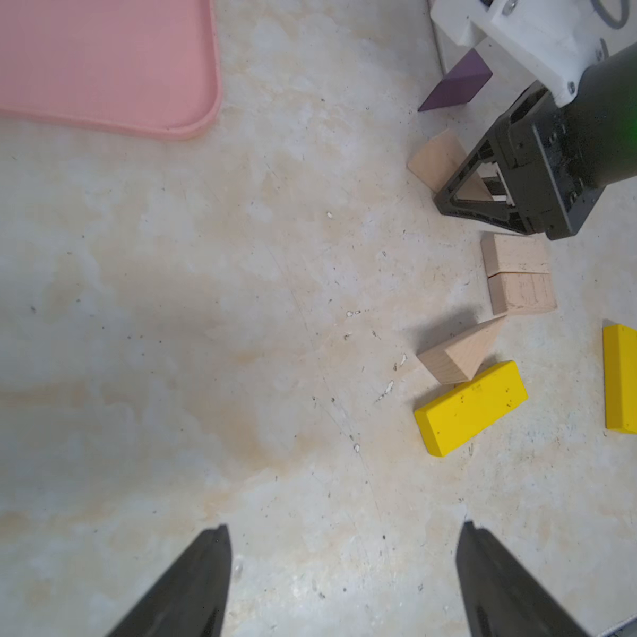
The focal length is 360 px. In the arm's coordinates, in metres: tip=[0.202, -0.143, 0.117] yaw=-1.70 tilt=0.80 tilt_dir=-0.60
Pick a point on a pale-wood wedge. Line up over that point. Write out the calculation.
Pale-wood wedge: pixel (438, 159)
Where the gripper would land: (244, 474)
Error right in the image ~ 0.122 m
Error up in the image ~ 0.195 m
Image right, in the arm's axes = (cos(yaw), sin(yaw)) = (cos(-1.70), sin(-1.70)) = (-0.129, -0.992)
Image up, in the arm's axes = (-sin(yaw), cos(yaw)) = (0.992, -0.129)
Move = error right * image right + error up * image up = 0.122 * (-0.129, -0.992) + 0.195 * (0.992, -0.129) = (0.178, -0.146) m
Goal = tip + move = (0.202, -0.143) + (0.178, -0.146) = (0.380, -0.289) m
Distance to move = sqrt(0.178**2 + (-0.146)**2) = 0.230 m
Lined up already (within 0.02 m)? 0.230 >= 0.02, so no
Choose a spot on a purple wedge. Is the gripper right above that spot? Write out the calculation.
Purple wedge: pixel (456, 88)
Where the gripper would land: (244, 474)
Error right in the image ~ 0.149 m
Error up in the image ~ 0.266 m
Image right, in the arm's axes = (cos(yaw), sin(yaw)) = (cos(-1.70), sin(-1.70)) = (-0.129, -0.992)
Image up, in the arm's axes = (-sin(yaw), cos(yaw)) = (0.992, -0.129)
Move = error right * image right + error up * image up = 0.149 * (-0.129, -0.992) + 0.266 * (0.992, -0.129) = (0.245, -0.182) m
Goal = tip + move = (0.202, -0.143) + (0.245, -0.182) = (0.447, -0.325) m
Distance to move = sqrt(0.245**2 + (-0.182)**2) = 0.305 m
Lined up (within 0.02 m)? 0.305 >= 0.02, so no
